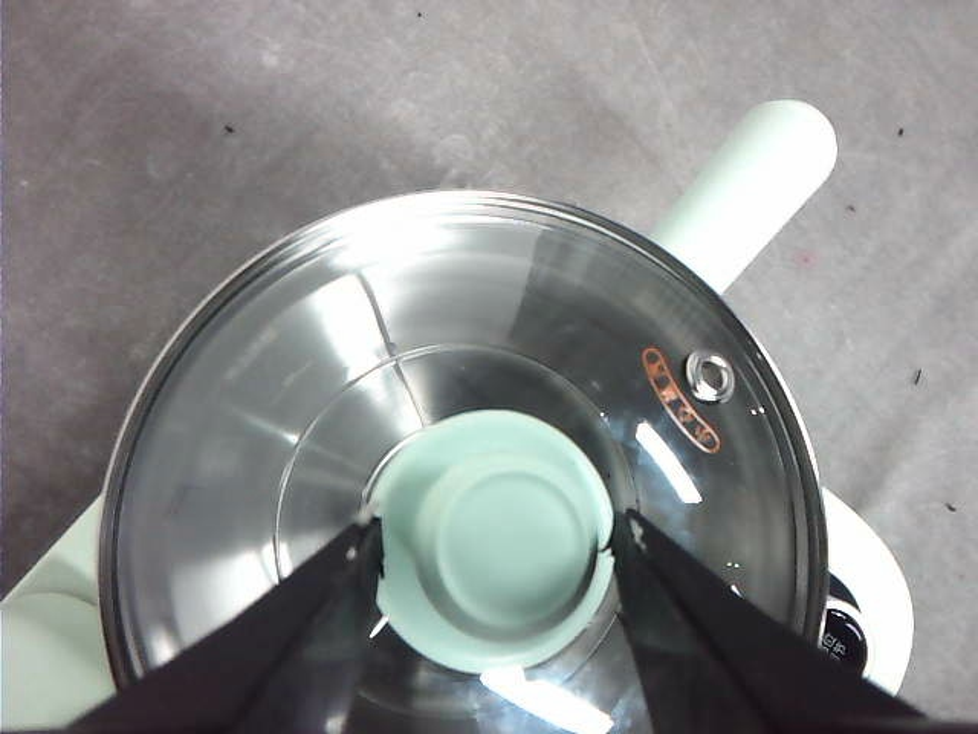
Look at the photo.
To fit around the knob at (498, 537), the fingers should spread 1.5 in.
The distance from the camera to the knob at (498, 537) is 4.1 in.
